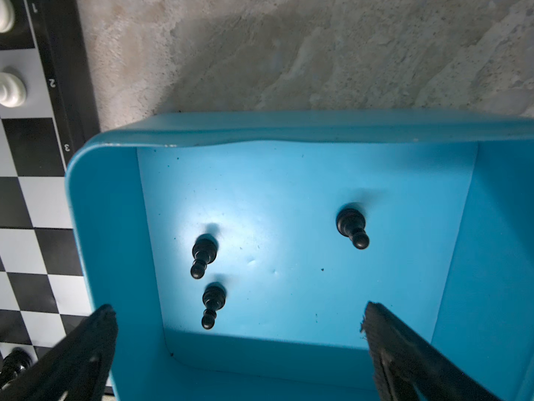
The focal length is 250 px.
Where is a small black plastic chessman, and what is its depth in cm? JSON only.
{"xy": [17, 361], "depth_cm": 19.2}
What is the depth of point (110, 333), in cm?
9.2
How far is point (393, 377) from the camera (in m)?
0.079
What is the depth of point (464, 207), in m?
0.136
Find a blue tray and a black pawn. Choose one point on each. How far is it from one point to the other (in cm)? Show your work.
Blue tray: at (465, 188), depth ≈ 13.3 cm
Black pawn: at (351, 220), depth ≈ 13.8 cm
Offset across the image ≈ 6.1 cm
Depth offset = 13.8 - 13.3 = 0.5 cm
Distance = sqrt(offset across the image^2 + depth offset^2) = sqrt(6.1^2 + 0.5^2) = 6.1 cm
